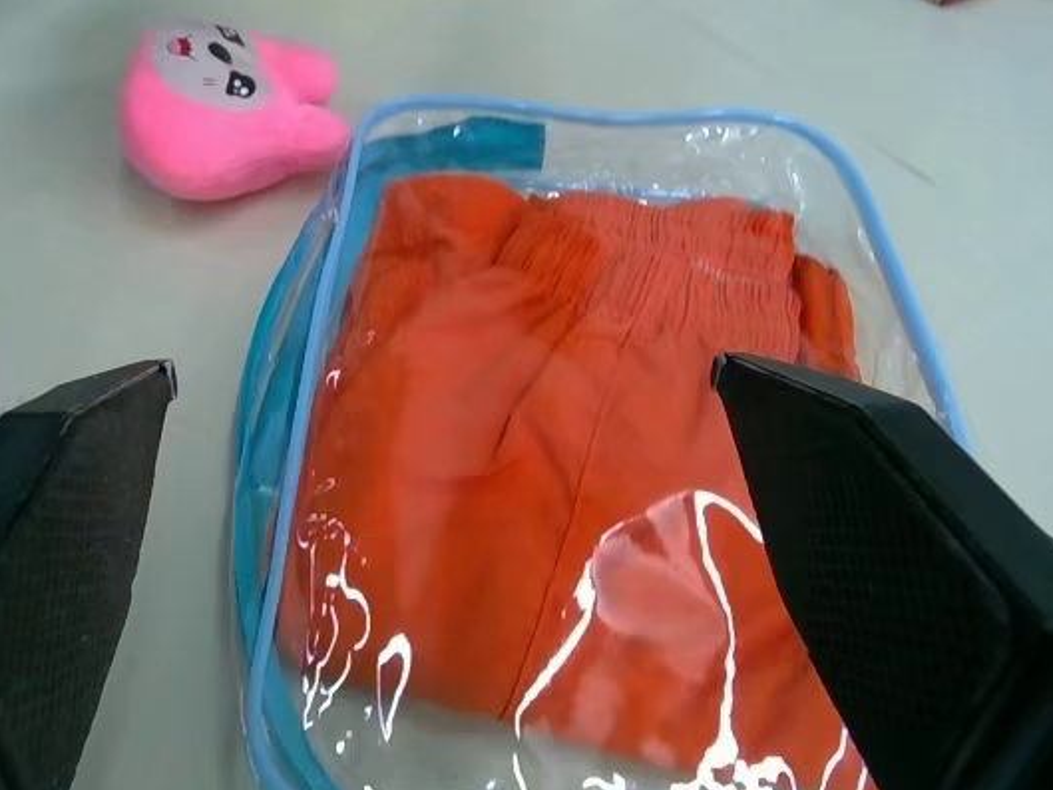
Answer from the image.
need width of the pink plush charm
(in mm) 79
Distance of the orange fabric from the lens? (in mm) 205
